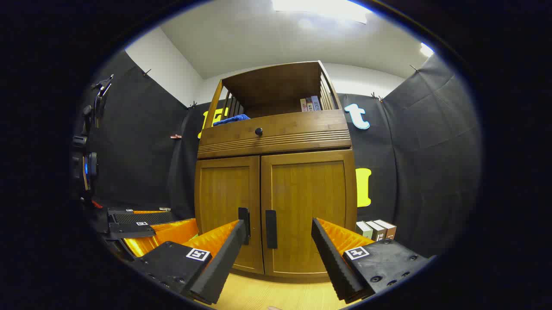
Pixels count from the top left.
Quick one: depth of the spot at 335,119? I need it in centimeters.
40.2 centimeters
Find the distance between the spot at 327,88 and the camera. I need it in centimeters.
55.9 centimeters
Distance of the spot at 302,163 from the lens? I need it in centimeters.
39.4 centimeters
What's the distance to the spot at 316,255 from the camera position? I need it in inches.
12.3 inches
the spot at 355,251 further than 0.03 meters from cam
Yes
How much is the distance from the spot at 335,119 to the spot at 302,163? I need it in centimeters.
19.8 centimeters
